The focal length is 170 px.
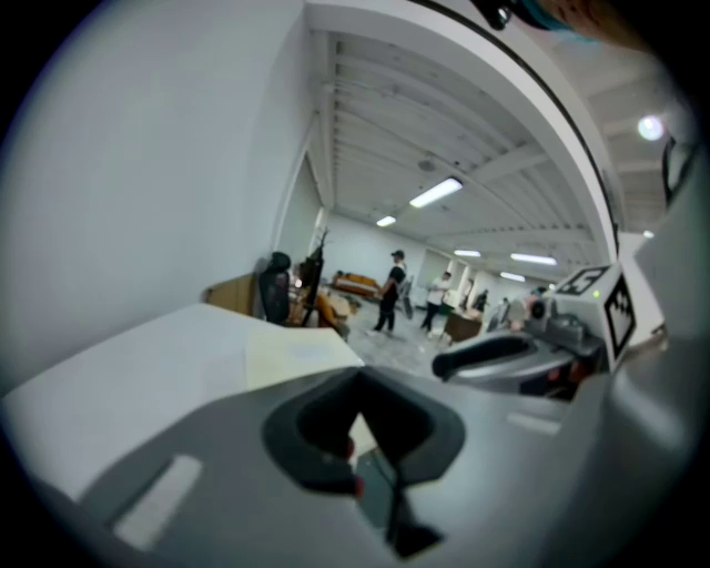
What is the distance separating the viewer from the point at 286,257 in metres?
1.516

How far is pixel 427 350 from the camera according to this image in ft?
9.316

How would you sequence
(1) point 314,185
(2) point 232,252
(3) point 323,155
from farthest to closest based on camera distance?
1. (1) point 314,185
2. (3) point 323,155
3. (2) point 232,252

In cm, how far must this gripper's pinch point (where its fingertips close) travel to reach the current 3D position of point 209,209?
87.9

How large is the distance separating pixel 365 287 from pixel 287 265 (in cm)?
336.9

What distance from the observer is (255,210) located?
3.254 ft

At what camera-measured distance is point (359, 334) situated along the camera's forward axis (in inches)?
112.09

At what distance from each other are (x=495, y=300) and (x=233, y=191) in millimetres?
6357

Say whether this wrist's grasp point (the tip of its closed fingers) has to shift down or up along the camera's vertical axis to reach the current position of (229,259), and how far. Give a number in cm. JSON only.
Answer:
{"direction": "up", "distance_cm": 20.3}

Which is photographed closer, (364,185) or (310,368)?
(310,368)

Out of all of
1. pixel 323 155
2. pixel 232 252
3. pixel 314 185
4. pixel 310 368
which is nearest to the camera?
pixel 310 368

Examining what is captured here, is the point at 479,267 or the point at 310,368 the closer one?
the point at 310,368

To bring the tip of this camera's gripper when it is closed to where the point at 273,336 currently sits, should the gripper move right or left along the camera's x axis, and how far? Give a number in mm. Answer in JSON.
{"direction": "left", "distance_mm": 205}

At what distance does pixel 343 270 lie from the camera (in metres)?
4.719

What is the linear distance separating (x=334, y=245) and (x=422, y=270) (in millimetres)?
2656

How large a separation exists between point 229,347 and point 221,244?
659 mm

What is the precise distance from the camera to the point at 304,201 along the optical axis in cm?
273.5

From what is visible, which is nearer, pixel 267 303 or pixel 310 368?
pixel 310 368

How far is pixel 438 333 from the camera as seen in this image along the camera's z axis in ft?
12.354

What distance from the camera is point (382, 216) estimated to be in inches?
176.74

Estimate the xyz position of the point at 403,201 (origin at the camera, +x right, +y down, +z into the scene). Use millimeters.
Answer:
(1069, -1860, 3447)

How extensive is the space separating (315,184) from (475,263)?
5.071 m

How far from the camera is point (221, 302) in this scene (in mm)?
804

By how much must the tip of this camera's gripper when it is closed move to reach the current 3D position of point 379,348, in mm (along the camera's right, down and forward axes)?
(378, 967, 2414)

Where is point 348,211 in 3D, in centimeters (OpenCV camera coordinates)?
(-18.8, -209.4, 456.4)

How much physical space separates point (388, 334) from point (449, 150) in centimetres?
303.6

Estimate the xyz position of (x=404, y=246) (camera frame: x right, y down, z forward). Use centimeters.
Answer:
(140.6, -108.0, 464.6)
